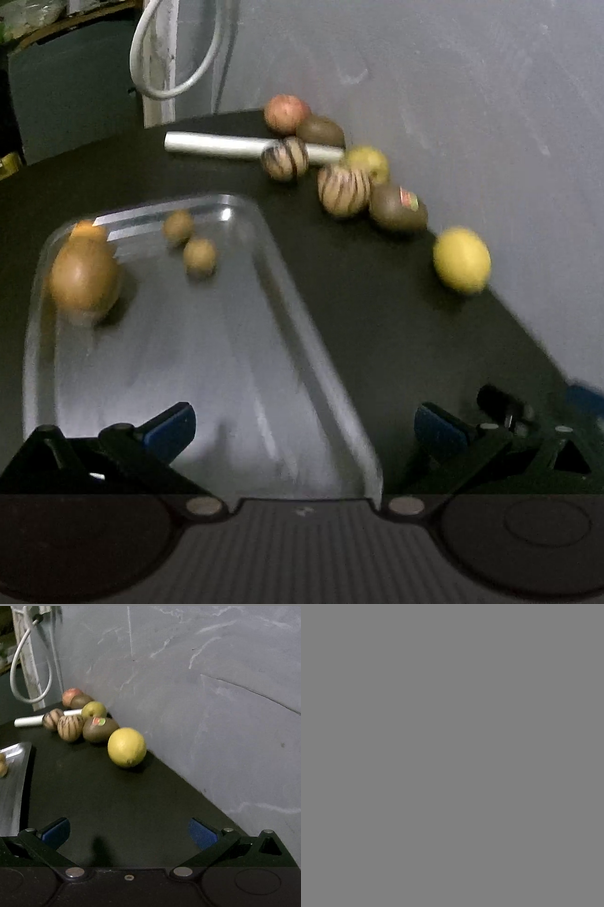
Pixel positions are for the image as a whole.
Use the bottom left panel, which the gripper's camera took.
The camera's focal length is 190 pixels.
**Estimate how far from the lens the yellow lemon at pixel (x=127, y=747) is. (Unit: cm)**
Depth: 24.8 cm.

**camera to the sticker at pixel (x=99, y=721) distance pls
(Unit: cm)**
Its depth is about 30.4 cm.

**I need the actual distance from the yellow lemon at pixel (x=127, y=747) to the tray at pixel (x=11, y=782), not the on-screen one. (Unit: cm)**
Roughly 20.6 cm.

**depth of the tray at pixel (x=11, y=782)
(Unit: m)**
Maybe 0.270 m.

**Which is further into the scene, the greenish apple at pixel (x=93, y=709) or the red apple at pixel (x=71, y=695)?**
My answer is the red apple.

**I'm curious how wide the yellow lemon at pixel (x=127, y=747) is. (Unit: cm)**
Probably around 5.4 cm.

